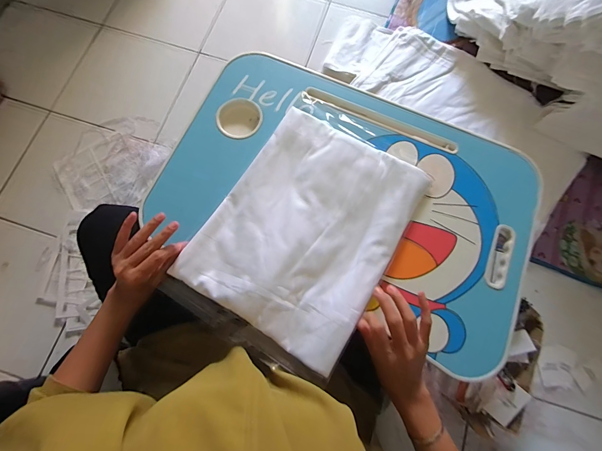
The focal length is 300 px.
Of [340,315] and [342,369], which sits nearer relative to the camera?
[340,315]

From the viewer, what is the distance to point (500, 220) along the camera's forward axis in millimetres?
497

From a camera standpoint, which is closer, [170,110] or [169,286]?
[169,286]

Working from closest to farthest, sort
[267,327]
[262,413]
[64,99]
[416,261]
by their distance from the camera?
[262,413] < [267,327] < [416,261] < [64,99]

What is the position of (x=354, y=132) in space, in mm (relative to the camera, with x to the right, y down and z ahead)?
(92, -160, 522)

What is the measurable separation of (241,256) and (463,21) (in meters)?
0.863

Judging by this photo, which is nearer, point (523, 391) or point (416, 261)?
point (416, 261)

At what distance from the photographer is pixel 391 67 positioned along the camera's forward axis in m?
0.834

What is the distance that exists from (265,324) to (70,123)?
2.629ft

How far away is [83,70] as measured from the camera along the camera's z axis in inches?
33.43

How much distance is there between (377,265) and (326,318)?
107 mm

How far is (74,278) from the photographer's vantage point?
2.300 feet

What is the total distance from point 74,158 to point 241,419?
80.7cm

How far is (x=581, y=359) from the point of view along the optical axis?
27.40 inches

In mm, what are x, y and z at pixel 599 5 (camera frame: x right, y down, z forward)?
(546, -402, 555)

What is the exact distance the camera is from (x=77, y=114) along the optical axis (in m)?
0.835

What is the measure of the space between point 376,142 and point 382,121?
5.2 cm

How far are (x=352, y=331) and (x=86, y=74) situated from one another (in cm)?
98.0

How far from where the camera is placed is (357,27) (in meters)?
0.893

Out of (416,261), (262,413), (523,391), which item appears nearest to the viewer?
(262,413)

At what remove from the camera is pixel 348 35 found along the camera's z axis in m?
0.887

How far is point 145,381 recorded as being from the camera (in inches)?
18.78

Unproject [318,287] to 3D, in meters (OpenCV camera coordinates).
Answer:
(0.024, 0.089, 0.433)
